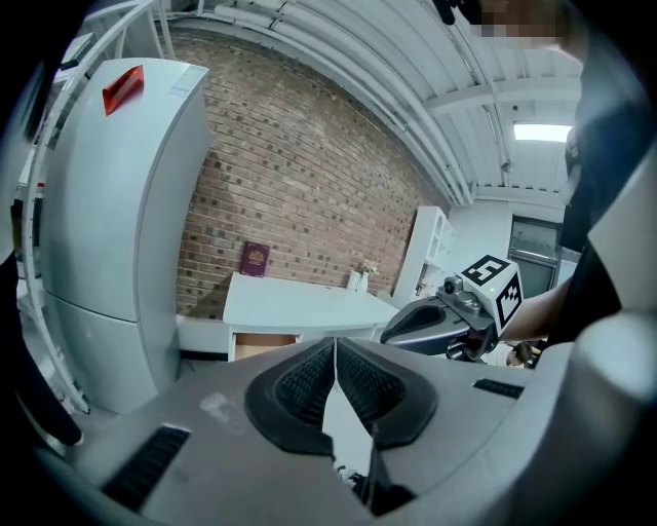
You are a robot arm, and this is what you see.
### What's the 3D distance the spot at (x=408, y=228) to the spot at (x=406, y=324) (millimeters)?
1860 millimeters

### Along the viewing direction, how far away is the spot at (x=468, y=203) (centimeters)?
210.4 centimeters

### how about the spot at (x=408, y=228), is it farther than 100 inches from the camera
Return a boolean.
False

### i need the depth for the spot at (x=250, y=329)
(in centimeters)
53.9 centimeters

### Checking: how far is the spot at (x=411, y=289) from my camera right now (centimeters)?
164.4 centimeters

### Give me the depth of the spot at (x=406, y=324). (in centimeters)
19.1 centimeters

